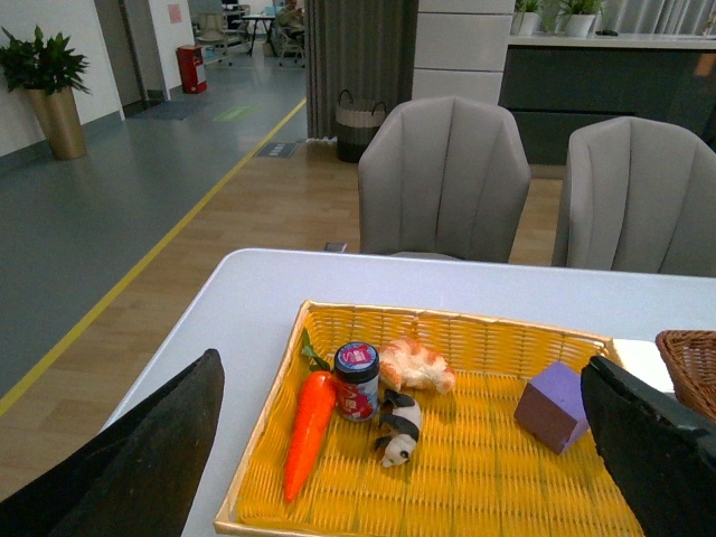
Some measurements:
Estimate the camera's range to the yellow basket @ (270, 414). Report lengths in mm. about 425 mm
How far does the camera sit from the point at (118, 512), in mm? about 64 mm
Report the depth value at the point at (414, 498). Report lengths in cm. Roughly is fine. about 41 cm
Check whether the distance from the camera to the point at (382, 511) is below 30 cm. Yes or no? no
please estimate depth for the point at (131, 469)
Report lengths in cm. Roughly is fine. about 7 cm
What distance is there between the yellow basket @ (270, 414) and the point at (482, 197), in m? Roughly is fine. about 0.78 m
